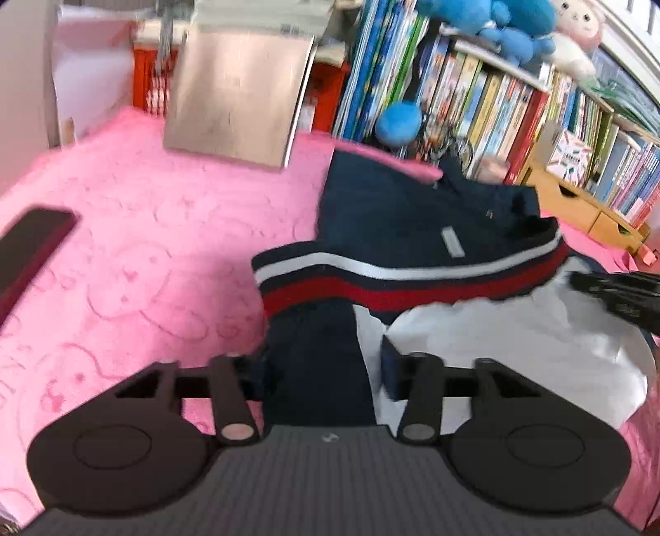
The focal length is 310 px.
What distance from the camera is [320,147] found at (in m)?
0.424

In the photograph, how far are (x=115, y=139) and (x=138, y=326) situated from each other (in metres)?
0.333

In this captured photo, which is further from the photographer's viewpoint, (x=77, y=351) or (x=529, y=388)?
(x=77, y=351)

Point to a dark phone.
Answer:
[33, 242]

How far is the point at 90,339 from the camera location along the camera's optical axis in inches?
5.47

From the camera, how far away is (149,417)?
57 mm

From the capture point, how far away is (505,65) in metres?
0.375

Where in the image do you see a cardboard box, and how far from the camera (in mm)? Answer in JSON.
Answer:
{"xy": [240, 102], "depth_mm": 298}

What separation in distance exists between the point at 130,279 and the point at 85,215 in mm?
108

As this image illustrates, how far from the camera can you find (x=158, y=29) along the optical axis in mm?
321

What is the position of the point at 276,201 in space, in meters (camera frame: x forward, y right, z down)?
(0.290, -0.052, -0.065)

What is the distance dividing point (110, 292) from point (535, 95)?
2.128 ft

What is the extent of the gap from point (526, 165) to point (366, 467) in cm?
59.3

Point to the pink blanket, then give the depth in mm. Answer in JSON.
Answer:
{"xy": [143, 256], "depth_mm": 197}

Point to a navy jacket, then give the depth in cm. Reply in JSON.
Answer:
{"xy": [412, 215], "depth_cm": 26.0}

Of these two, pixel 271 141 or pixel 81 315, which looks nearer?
pixel 81 315

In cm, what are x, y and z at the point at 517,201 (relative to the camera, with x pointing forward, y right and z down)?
(38.4, 27.3, -9.9)

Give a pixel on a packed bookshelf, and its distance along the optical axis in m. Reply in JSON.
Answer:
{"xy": [516, 102], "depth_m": 0.424}

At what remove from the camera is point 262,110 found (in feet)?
0.991

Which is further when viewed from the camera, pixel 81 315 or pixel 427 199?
pixel 427 199

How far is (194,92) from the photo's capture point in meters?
0.291

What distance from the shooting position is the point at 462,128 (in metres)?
0.477
